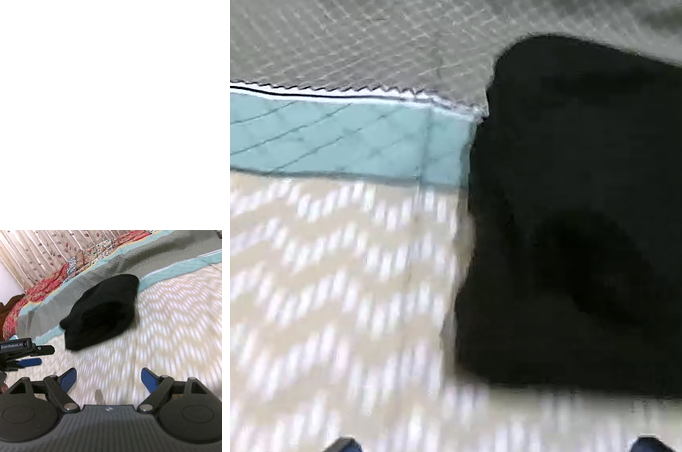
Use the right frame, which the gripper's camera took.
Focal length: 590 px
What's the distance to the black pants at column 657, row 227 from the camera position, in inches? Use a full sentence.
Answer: The black pants at column 657, row 227 are at a depth of 8.5 in.
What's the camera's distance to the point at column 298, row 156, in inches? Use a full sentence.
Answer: The distance from the camera to the point at column 298, row 156 is 13.0 in.
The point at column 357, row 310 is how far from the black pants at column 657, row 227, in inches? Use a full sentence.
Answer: The vector from the black pants at column 657, row 227 to the point at column 357, row 310 has a length of 5.1 in.
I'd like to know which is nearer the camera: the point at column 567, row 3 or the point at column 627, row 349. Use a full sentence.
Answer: Between the point at column 567, row 3 and the point at column 627, row 349, the one more in the foreground is the point at column 627, row 349.
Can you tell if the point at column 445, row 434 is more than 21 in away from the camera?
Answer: no
